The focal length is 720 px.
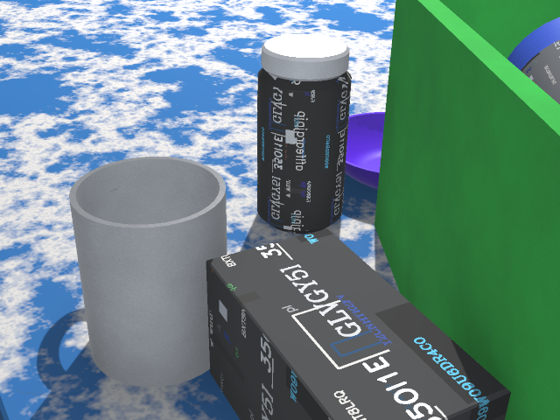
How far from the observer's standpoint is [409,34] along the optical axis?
40.6 cm

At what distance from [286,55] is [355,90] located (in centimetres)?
32.8

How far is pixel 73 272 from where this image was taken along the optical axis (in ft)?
1.489

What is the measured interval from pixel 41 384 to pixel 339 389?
0.579 feet

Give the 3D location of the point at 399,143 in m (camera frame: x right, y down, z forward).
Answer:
(0.072, -0.040, 0.433)

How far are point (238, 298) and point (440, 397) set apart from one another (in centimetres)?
9.7

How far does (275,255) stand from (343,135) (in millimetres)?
155

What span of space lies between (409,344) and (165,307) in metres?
0.120

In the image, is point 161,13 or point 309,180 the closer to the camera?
point 309,180

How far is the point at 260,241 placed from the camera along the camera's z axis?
490mm

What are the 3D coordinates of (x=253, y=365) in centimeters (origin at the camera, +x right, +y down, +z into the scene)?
(-1.2, 6.8, 31.3)

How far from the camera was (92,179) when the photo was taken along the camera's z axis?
0.367 meters

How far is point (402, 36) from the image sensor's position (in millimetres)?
419

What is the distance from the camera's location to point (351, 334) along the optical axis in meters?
0.293

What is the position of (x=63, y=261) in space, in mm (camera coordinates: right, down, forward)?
(-139, 33, 465)

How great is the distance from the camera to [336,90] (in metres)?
0.450

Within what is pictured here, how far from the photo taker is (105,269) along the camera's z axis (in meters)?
0.336

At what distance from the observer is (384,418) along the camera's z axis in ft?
0.829

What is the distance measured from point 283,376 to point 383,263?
199mm
